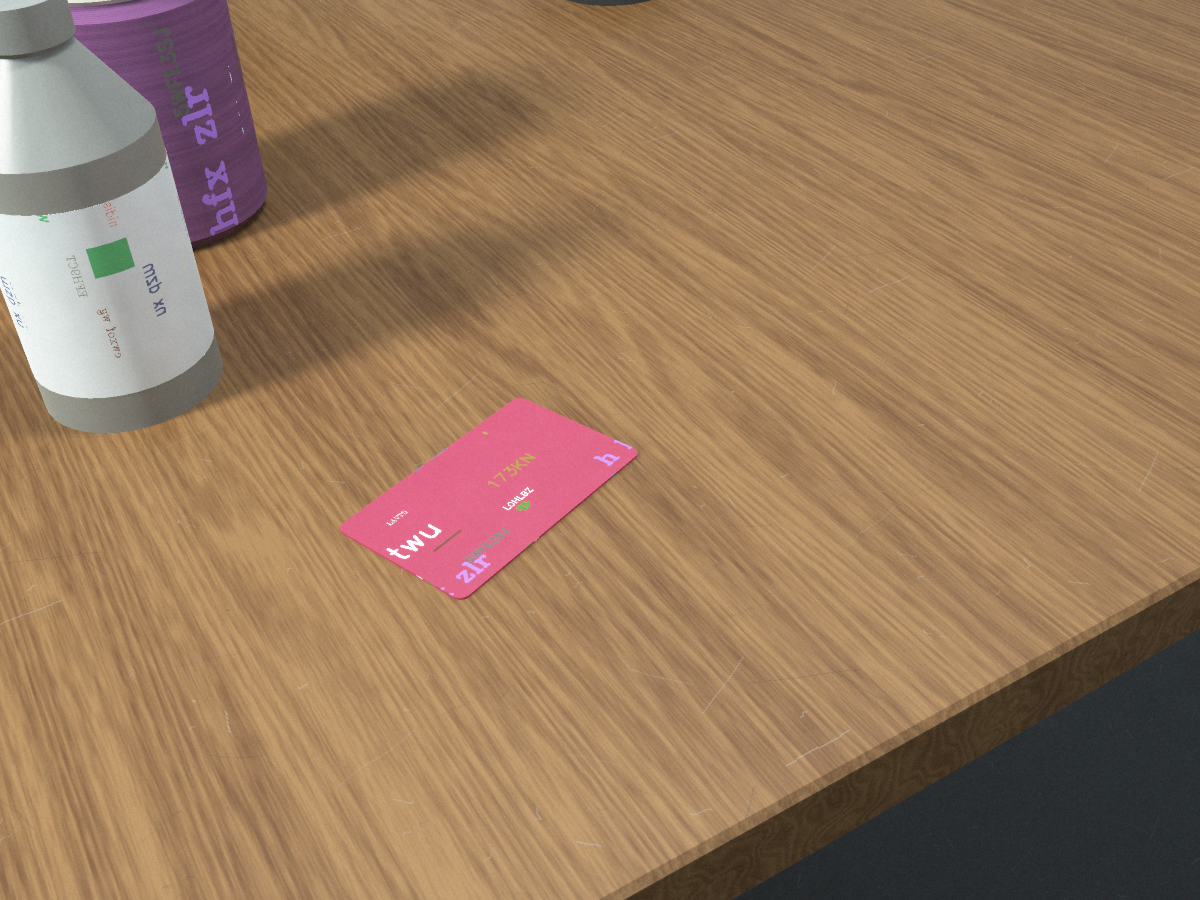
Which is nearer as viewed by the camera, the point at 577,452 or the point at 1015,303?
the point at 577,452

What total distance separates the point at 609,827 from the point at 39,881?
0.447 ft

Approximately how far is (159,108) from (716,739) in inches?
13.28

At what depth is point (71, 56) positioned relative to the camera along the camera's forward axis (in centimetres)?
39.6

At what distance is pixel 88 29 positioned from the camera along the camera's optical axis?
0.484 m

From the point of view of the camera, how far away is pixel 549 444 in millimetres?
434

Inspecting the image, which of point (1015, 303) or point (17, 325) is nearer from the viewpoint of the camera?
point (17, 325)

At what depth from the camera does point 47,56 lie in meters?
0.390

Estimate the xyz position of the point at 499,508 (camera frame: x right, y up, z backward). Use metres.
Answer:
(-0.032, -0.018, -0.409)

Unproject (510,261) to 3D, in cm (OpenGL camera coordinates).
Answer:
(-3.7, 7.7, -53.2)

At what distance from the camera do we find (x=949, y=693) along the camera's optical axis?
1.128ft

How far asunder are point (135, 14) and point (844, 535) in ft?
1.065

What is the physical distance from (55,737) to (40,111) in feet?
0.605

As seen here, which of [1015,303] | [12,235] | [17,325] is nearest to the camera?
[12,235]

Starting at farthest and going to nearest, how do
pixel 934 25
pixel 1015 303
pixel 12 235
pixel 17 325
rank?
1. pixel 934 25
2. pixel 1015 303
3. pixel 17 325
4. pixel 12 235

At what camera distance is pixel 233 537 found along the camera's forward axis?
1.328 ft

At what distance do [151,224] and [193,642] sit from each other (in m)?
0.140

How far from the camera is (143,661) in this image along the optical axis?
0.365 m

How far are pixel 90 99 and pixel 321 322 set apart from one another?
129 millimetres

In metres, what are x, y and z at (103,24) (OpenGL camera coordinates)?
(-0.184, 0.158, -0.484)

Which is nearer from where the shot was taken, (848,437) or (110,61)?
(848,437)

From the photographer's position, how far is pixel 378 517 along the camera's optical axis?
1.339ft

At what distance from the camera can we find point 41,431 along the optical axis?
0.453 metres
